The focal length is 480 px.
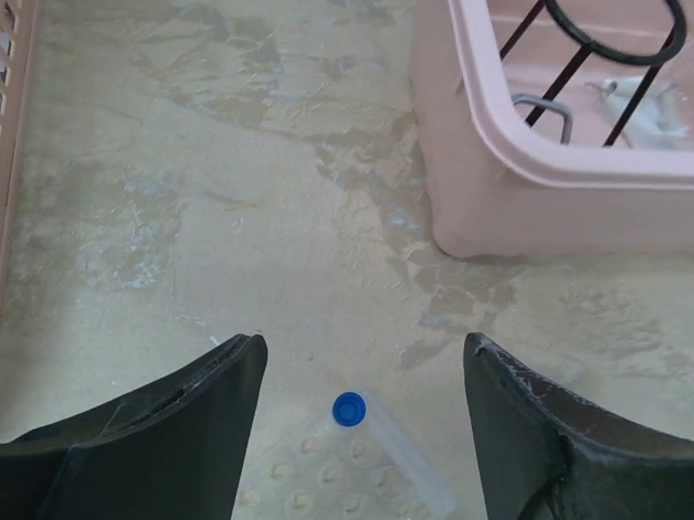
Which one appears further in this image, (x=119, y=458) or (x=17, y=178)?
(x=17, y=178)

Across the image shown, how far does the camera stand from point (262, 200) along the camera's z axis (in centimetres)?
30.7

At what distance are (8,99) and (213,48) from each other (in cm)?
13.0

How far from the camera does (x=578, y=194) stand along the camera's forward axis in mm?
201

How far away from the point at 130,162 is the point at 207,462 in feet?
0.823

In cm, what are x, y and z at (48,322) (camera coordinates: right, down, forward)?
(-15.8, 3.4, 26.4)

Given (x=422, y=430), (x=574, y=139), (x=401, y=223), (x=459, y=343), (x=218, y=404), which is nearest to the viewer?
(x=218, y=404)

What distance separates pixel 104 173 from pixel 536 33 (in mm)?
316

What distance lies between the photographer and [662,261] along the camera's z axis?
328mm

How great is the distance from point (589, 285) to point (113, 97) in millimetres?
342

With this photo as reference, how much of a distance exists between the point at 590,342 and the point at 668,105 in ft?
0.764

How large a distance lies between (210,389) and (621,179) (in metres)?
0.161

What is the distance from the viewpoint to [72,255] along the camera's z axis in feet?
0.917

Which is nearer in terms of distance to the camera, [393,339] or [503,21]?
[393,339]

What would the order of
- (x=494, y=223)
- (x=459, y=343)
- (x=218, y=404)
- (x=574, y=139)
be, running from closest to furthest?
(x=218, y=404), (x=494, y=223), (x=459, y=343), (x=574, y=139)

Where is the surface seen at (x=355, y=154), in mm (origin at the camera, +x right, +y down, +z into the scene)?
(6, -73, 329)

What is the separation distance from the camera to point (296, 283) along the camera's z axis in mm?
289

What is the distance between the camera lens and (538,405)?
0.278 ft

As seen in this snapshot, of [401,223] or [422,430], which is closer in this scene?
[422,430]

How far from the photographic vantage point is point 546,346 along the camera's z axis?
0.292m

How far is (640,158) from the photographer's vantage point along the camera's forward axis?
17.2 cm

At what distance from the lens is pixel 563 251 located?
0.971 ft

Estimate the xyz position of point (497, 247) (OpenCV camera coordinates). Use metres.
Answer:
(0.091, -0.007, 0.279)
